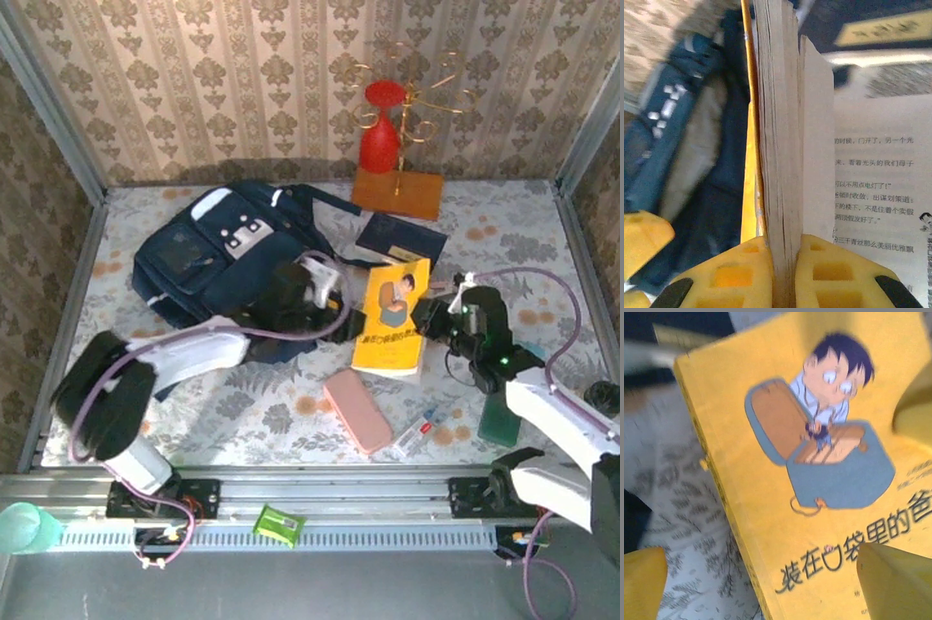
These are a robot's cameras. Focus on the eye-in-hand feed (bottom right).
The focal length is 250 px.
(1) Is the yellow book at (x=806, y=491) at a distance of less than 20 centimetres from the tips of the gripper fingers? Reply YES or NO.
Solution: YES
